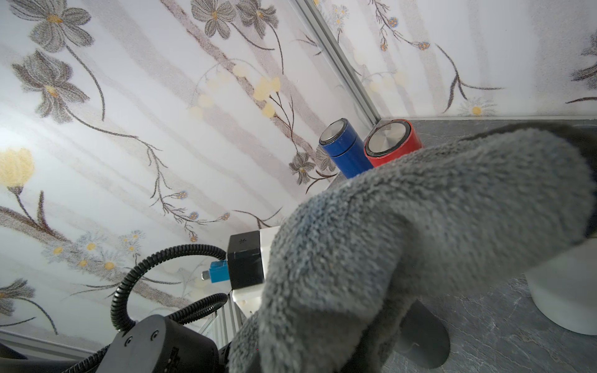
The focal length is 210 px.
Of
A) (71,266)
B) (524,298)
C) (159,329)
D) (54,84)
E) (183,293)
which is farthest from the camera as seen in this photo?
(183,293)

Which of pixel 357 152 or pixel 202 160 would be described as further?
pixel 202 160

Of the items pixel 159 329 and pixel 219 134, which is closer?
pixel 159 329

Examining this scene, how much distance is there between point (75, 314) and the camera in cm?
52.8

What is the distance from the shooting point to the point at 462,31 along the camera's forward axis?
0.39 metres

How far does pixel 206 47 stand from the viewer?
1.686 feet

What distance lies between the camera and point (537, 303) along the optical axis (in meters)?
0.25

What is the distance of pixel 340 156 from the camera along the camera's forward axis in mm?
365

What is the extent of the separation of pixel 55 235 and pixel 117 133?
0.26m

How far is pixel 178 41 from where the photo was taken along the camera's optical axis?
1.608 ft

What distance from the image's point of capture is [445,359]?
10.71 inches

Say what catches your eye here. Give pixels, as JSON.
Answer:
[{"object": "fuzzy grey cloth", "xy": [420, 242]}]

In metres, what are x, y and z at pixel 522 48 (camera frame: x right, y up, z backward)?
(0.366, 0.206, -0.348)

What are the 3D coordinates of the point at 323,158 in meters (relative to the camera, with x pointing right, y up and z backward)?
(0.072, 0.071, -0.717)

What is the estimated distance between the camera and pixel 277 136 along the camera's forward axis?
0.64 m

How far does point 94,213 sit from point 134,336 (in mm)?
495

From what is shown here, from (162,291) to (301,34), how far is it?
2.601ft

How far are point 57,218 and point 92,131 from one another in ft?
0.67
